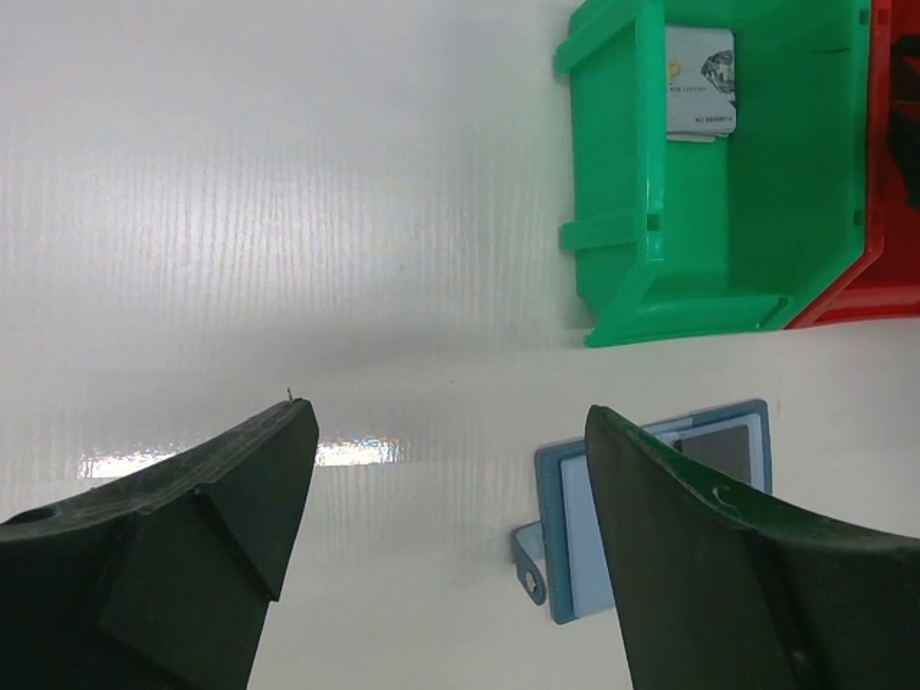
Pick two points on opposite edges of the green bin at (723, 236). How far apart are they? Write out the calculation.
Physical span: about 13.1 cm
Opposite edges: (575, 173), (864, 173)
Apparent span = 864 - 575 = 289 px
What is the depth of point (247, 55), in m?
0.247
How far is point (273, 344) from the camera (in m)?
0.262
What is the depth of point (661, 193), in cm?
22.6
